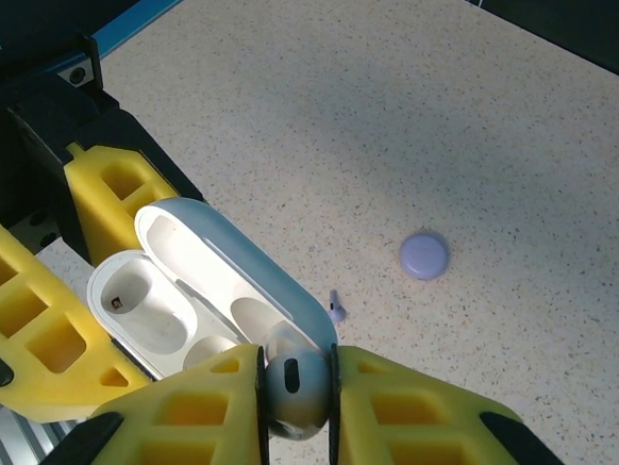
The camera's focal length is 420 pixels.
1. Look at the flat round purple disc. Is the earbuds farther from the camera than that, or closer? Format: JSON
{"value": "closer"}
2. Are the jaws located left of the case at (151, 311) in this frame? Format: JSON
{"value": false}
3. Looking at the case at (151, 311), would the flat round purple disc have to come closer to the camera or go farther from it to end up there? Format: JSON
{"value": "closer"}
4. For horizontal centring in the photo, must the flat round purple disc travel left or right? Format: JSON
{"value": "left"}
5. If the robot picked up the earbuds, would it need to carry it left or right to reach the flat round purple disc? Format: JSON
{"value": "right"}
